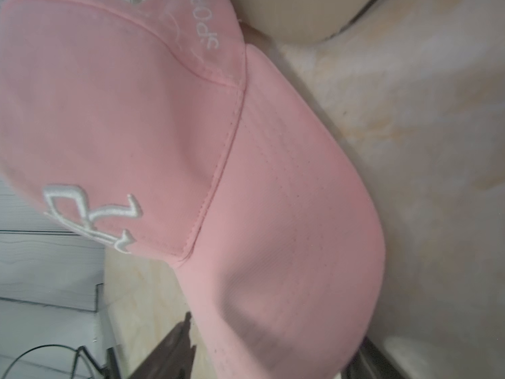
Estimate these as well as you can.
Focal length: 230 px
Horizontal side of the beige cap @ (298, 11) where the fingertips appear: left
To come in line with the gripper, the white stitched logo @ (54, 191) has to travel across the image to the right.
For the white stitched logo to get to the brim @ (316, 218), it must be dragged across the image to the right.
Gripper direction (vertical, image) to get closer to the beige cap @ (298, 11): up.
